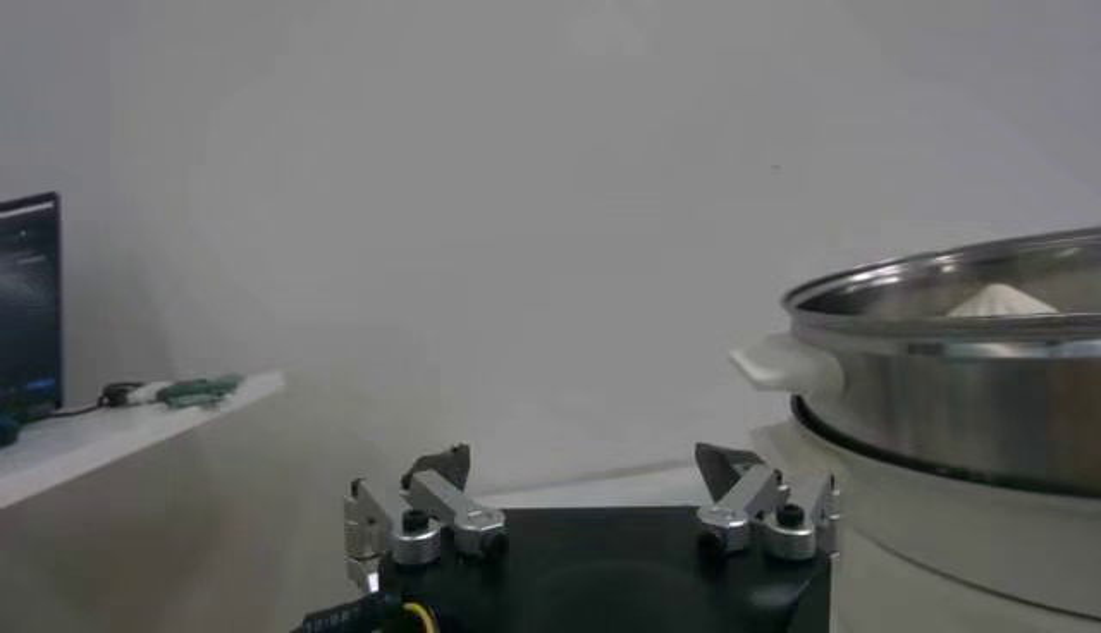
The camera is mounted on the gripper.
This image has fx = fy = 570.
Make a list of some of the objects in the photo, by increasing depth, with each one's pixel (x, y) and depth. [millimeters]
- white electric cooker: [952, 399]; 243 mm
- silver metal steamer pot: [873, 358]; 270 mm

